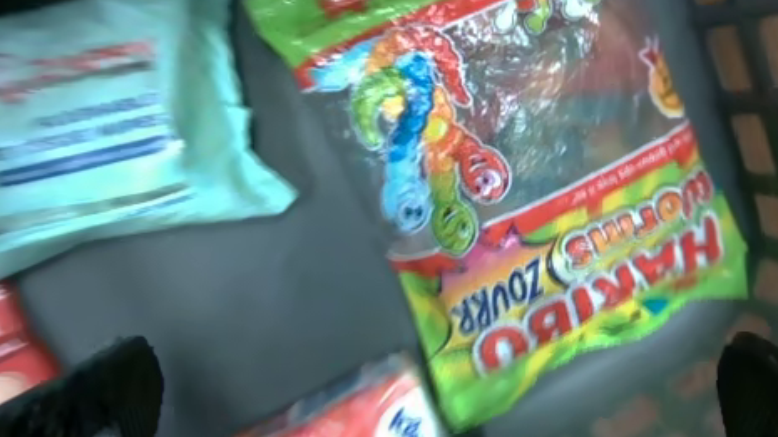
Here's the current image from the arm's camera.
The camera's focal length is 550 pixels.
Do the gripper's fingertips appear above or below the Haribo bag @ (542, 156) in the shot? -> below
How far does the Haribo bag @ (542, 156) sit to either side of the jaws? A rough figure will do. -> right by 3 cm
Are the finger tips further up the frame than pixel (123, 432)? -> yes
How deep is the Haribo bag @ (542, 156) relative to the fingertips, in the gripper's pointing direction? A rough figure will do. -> 10 cm
